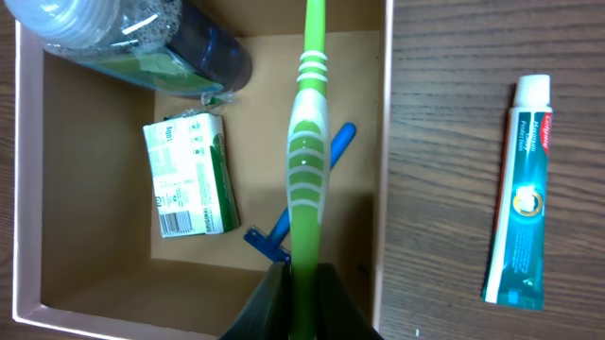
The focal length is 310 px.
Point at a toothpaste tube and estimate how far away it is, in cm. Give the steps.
Position in the image: (519, 231)
Opposite edges: (512, 306), (523, 76)
Size in the image = √((523 − 512)² + (306 − 76)²) = 230 px
Physical size ≈ 14.6 cm
Distance = focal length × physical size ÷ size in the image = 310 × 14.6 ÷ 230 = 19.7 cm
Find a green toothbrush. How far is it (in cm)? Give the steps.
Position in the image: (307, 150)
Opposite edges: (286, 169), (328, 170)
Size in the image = √((328 − 286)² + (170 − 169)²) = 42 px
Physical size ≈ 1.2 cm
Distance = focal length × physical size ÷ size in the image = 310 × 1.2 ÷ 42 = 8.9 cm
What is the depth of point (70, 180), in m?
0.182
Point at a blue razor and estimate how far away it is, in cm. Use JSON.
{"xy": [342, 142], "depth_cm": 21.7}
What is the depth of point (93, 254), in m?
0.199
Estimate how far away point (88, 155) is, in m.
0.192
